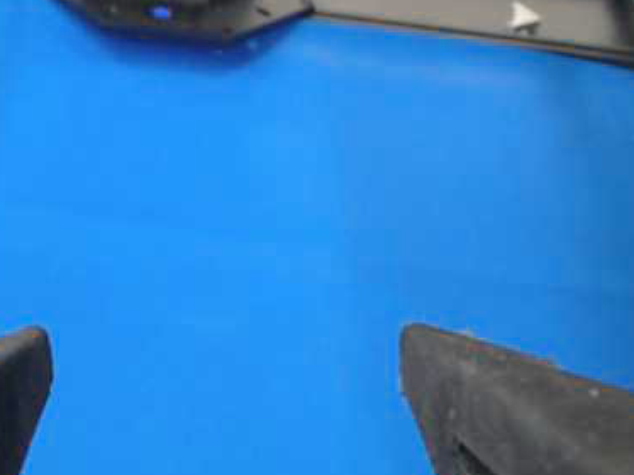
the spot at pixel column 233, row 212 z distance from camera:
59.8 centimeters
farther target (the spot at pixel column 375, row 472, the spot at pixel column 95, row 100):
the spot at pixel column 95, row 100
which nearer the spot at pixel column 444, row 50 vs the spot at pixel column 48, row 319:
the spot at pixel column 48, row 319
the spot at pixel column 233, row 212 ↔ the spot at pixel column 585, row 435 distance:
50.3 centimeters
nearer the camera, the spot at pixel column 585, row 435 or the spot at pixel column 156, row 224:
the spot at pixel column 585, row 435
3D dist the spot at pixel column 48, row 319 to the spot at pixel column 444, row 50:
36.5 centimeters
